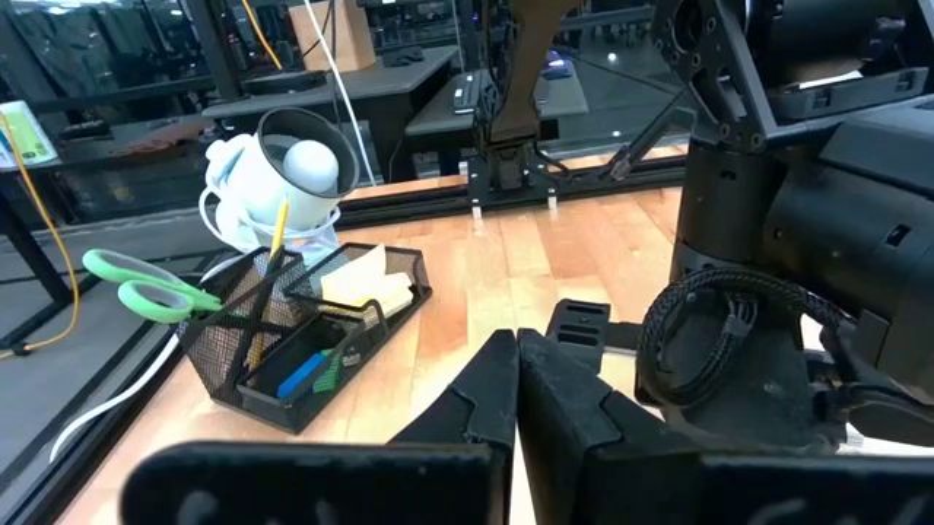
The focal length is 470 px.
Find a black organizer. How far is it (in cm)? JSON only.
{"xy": [248, 343], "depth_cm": 37.8}
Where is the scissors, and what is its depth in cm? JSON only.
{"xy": [153, 292], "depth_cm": 31.3}
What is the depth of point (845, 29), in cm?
16.6
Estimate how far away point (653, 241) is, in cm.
54.5
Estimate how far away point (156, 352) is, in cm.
45.0
